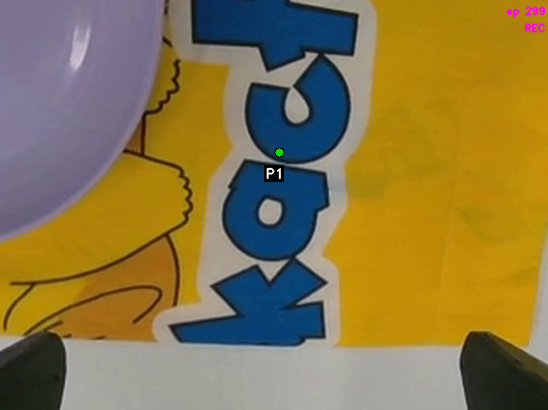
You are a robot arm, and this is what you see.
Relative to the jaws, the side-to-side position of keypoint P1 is 0.5 centimetres to the right.
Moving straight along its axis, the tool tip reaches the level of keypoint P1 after 13.8 centimetres.
